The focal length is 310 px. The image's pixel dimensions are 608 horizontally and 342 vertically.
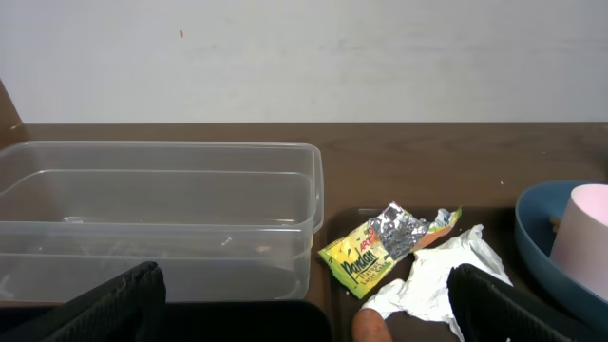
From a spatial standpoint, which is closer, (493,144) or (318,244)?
(318,244)

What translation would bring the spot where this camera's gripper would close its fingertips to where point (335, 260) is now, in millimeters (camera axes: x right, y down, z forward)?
(29, 51, 197)

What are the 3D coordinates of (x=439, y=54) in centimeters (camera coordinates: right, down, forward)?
(24.0, -21.2, 55.4)

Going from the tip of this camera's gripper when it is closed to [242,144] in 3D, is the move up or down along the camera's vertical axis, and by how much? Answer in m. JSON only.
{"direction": "up", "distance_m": 0.062}

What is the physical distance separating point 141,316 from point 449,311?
24.8 centimetres

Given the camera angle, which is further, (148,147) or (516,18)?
(516,18)

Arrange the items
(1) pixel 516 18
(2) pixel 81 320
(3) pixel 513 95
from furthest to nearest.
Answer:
(3) pixel 513 95 → (1) pixel 516 18 → (2) pixel 81 320

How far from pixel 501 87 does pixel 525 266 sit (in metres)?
0.418

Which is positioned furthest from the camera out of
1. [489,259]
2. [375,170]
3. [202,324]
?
[375,170]

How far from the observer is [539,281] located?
0.899 ft

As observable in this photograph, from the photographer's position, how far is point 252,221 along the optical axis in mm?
364

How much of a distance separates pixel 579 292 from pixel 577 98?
21.51 inches

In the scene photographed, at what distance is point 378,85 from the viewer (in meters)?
0.581

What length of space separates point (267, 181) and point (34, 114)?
559 millimetres

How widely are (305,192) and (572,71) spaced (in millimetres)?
597

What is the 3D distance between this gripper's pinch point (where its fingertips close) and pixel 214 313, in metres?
0.152

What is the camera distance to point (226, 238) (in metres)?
0.226

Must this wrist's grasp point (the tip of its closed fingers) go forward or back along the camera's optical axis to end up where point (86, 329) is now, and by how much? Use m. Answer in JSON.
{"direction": "back", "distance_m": 0.028}

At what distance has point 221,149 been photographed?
31.8cm

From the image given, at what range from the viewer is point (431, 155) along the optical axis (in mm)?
505

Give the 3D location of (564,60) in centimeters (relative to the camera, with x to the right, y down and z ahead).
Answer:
(47.8, -20.6, 56.5)

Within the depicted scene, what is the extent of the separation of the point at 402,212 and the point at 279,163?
14.3 cm

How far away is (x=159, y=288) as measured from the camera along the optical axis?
0.095m

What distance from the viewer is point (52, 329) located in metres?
0.062

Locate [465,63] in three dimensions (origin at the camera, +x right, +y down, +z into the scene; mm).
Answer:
(293, -200, 563)

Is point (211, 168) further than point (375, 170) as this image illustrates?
No

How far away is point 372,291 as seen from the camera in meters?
0.280
